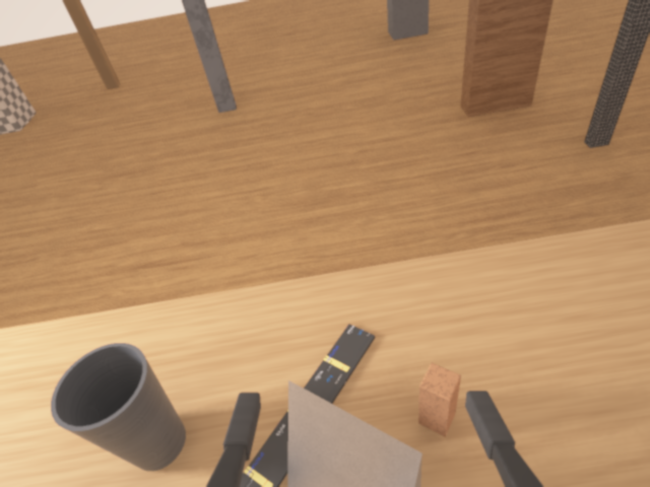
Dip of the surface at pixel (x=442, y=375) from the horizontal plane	0 deg
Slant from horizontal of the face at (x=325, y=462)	71 deg
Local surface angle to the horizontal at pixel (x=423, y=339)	0 deg
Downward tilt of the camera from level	43 deg
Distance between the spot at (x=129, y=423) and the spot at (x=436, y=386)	0.212 m
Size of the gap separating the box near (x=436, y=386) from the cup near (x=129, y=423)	0.190 m
